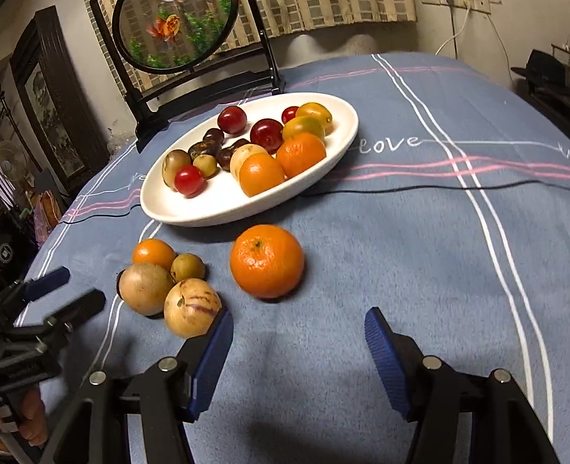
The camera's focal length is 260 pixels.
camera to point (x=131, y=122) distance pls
approximately 1260mm
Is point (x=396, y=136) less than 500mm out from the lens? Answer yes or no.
yes
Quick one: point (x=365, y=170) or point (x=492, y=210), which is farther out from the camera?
point (x=365, y=170)
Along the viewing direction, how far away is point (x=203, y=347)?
approximately 84mm
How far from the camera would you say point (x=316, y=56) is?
approximately 921mm
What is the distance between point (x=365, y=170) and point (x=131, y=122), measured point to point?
approximately 1580mm
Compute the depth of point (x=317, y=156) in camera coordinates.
approximately 204mm
